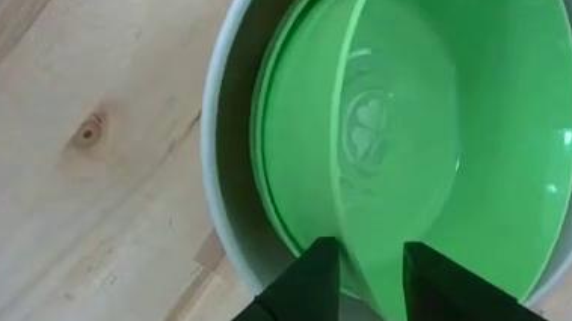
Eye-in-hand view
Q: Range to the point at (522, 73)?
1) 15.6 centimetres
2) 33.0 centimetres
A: 1)
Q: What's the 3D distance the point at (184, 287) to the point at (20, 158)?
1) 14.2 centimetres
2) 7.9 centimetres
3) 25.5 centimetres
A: 2)
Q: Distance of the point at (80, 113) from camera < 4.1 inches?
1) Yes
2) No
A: 2)
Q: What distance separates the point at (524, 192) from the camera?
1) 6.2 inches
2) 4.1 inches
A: 1)
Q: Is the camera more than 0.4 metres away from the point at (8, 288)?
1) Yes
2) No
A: 2)
